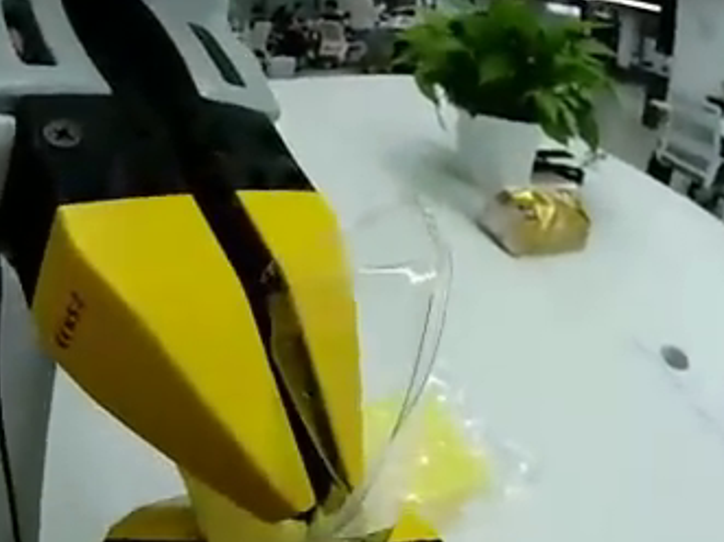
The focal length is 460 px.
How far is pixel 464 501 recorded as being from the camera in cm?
26.2

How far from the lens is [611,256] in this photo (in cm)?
60.1

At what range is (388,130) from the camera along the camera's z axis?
42.25 inches

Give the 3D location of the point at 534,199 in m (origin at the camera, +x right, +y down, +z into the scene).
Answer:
(0.227, -0.092, 0.568)

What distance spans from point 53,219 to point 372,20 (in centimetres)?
591.8

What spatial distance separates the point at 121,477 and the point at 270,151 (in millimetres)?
297

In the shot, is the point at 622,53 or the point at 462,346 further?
the point at 622,53

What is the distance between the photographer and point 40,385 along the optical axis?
337mm

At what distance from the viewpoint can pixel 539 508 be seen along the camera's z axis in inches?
10.98

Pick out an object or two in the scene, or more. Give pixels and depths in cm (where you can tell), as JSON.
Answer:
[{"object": "clear plastic bag", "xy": [386, 350]}, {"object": "potted plant", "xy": [512, 84], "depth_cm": 63.4}]

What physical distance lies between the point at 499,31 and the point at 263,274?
701 mm

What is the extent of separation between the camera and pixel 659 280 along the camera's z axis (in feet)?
1.832

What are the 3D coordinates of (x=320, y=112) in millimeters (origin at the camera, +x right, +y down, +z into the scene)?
(-103, -438, 1221)

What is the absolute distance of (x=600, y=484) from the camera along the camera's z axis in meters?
0.294

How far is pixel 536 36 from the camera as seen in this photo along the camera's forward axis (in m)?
0.603

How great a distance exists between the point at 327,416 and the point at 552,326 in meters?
0.451

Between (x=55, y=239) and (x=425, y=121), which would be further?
(x=425, y=121)

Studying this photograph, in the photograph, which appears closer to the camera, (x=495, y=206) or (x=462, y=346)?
(x=462, y=346)
